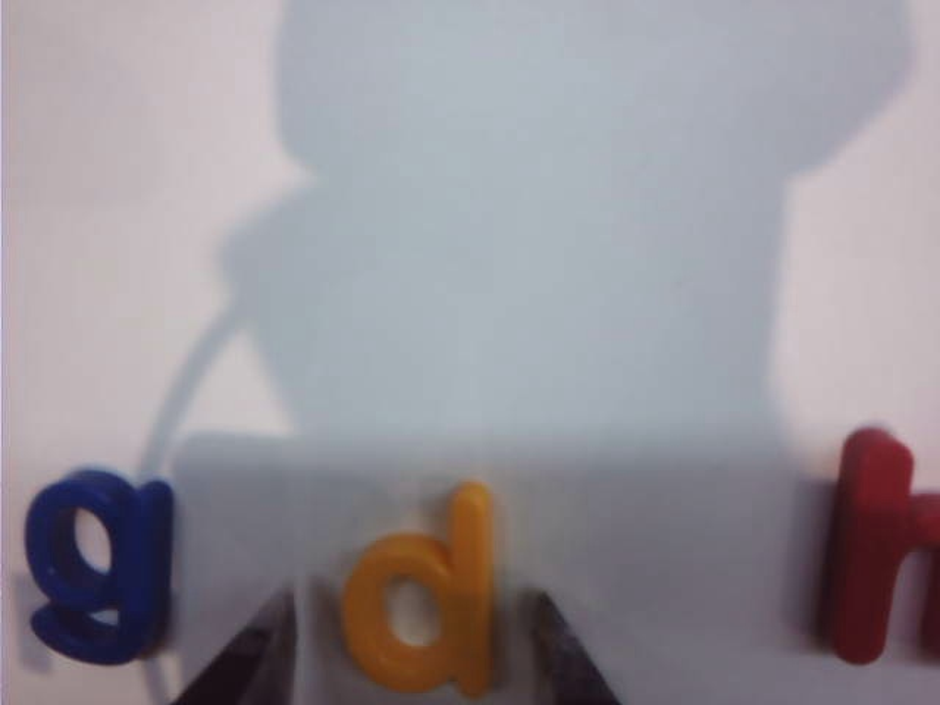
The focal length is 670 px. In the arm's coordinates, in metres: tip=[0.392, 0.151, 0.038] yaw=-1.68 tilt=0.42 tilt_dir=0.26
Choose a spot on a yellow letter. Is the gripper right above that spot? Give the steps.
Yellow letter: pixel (458, 573)
Where the gripper would land: (417, 607)
Offset right in the image: about 0.007 m
Offset up in the image: about 0.008 m
Image right, in the arm's axes = (cos(yaw), sin(yaw)) = (cos(-1.68), sin(-1.68)) = (-0.109, -0.994)
Image up, in the arm's axes = (-sin(yaw), cos(yaw)) = (0.994, -0.109)
Move = offset right * image right + offset up * image up = 0.007 * (-0.109, -0.994) + 0.008 * (0.994, -0.109) = (0.007, -0.008) m
Goal = tip + move = (0.392, 0.151) + (0.007, -0.008) = (0.399, 0.143) m
Length of the move = sqrt(0.007^2 + (-0.008)^2) = 0.011 m
Lined up (within 0.02 m)? 0.011 < 0.02, so yes
